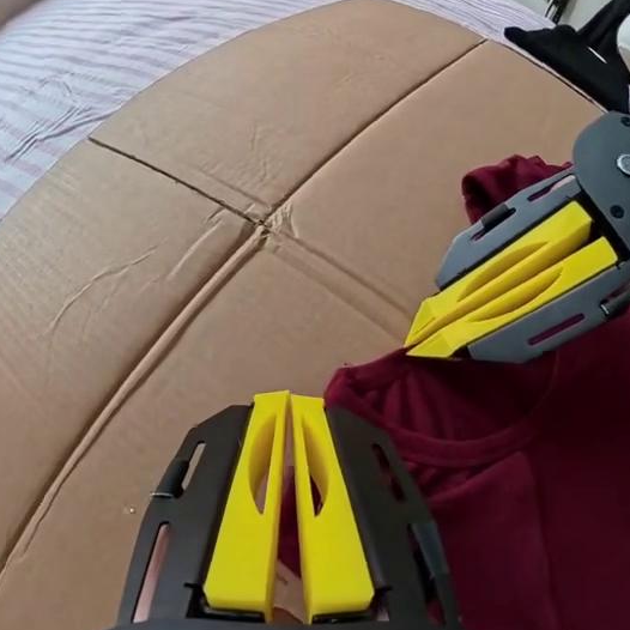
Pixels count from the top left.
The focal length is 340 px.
### What's the depth of the spot at pixel (x=456, y=189) in this frame? I need it in cm. Number only.
45.7

### how far away is the spot at pixel (x=456, y=434) from the camera in this shot
I need it in cm. Number only.
31.6

### Depth reading at the spot at pixel (x=308, y=307)? I need it in cm. Number only.
36.5

### How much distance separates the camera from the spot at pixel (x=400, y=218)? I need it in cm. Number only.
42.5

### distance camera the spot at pixel (x=547, y=496)
I need it in cm. Number only.
29.2

### How far does the spot at pixel (x=456, y=434) sit from the spot at pixel (x=547, y=496)? I need it in cm. Number only.
14.1

